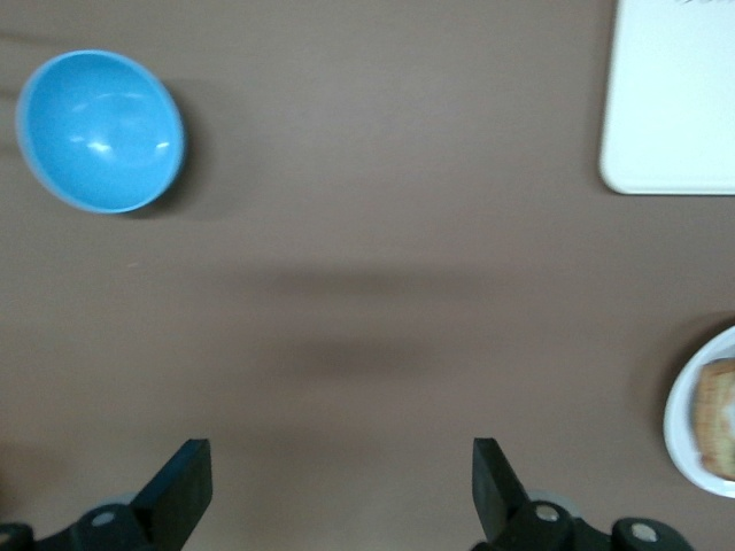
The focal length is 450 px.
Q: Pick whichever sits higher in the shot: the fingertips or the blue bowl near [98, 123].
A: the blue bowl near [98, 123]
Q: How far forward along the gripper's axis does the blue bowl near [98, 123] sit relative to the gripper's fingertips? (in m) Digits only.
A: 0.266
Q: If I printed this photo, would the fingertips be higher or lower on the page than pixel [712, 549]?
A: higher
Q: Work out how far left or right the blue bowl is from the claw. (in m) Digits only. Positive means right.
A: -0.246
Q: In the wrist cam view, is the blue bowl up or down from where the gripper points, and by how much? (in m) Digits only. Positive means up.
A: 0.187
